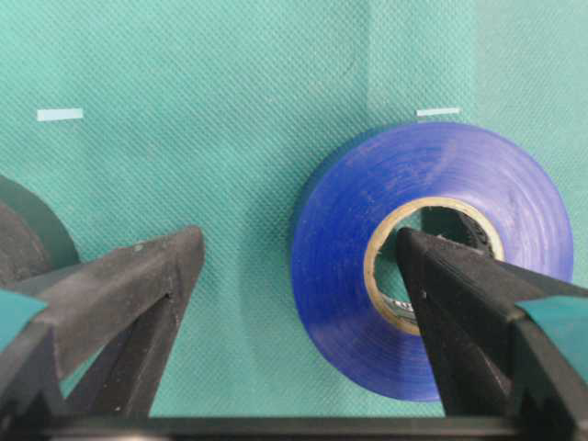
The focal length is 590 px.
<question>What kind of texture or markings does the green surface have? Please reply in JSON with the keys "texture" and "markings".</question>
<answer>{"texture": "fine woven or dimpled, like fabric", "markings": "short white dashes"}</answer>
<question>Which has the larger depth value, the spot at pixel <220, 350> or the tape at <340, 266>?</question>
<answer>That would be the spot at pixel <220, 350>.</answer>
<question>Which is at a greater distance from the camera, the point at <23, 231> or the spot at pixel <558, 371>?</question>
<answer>The point at <23, 231>, by depth.</answer>
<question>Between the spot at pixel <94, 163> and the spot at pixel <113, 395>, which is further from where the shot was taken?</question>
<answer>The spot at pixel <94, 163> sits farther back.</answer>
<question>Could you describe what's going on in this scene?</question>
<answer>A dark two-fingered gripper reaches over a green fabric-like surface, with one finger over the hollow center of a blue roll of tape. Part of another round, dark grey object shows at the left edge.</answer>
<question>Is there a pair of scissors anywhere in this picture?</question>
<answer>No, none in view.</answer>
